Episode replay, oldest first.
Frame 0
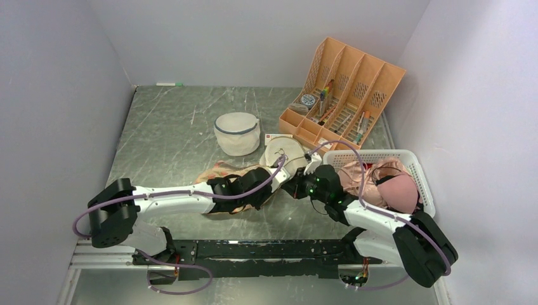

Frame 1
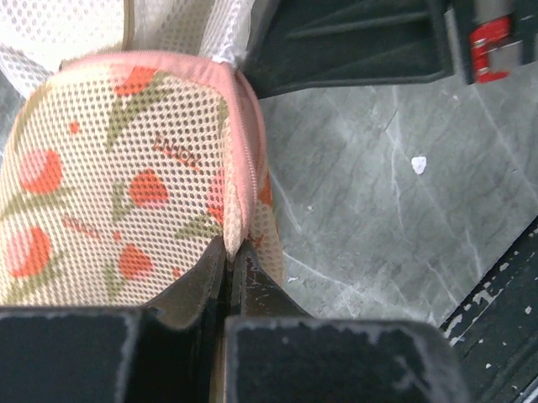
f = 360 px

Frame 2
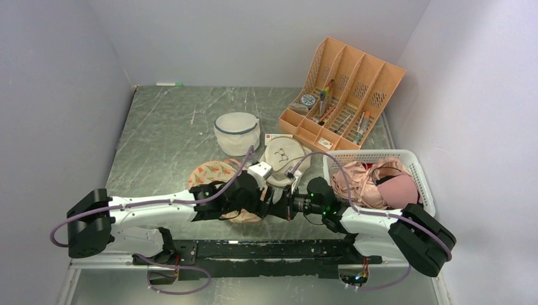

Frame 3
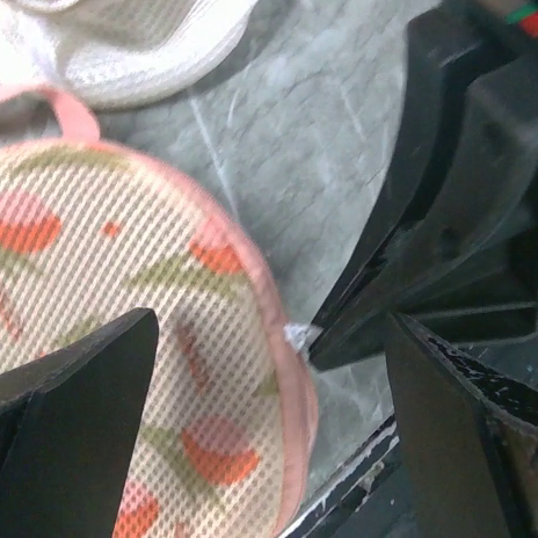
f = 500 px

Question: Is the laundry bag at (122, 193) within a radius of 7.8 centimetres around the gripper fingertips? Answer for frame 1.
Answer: yes

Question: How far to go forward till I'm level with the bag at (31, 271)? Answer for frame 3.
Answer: 2.7 centimetres

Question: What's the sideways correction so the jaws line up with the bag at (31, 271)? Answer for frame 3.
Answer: left by 8.5 centimetres

